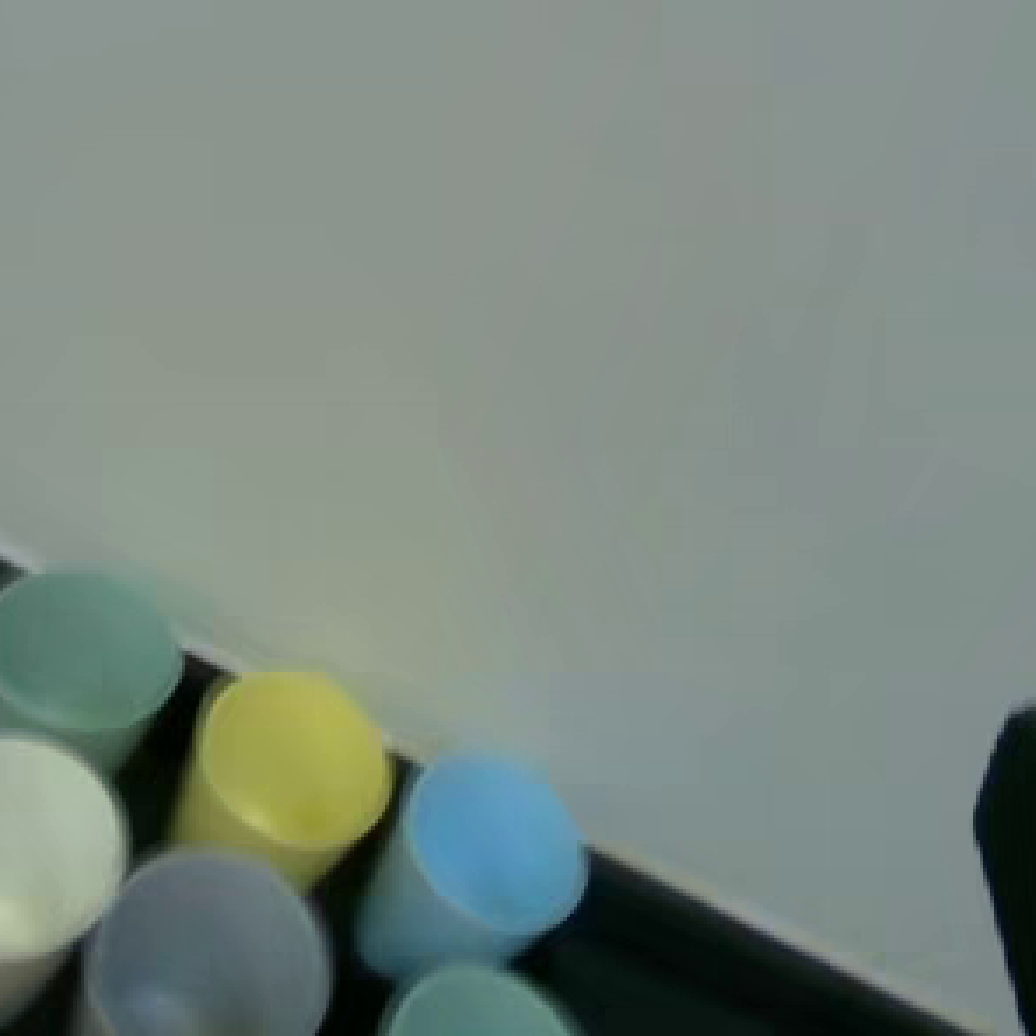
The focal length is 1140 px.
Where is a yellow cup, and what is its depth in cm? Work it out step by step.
Pixel: (285, 785)
Edge pixels: (197, 739), (384, 808)
Size in the image = √((384 − 197)² + (808 − 739)²) = 199 px
Actual size ≈ 7.5 cm
Depth = focal length × actual size ÷ size in the image = 1140 × 7.5 ÷ 199 = 43.0 cm
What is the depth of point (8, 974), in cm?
33.1
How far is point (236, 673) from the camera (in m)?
0.477
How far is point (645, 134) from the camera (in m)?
0.341
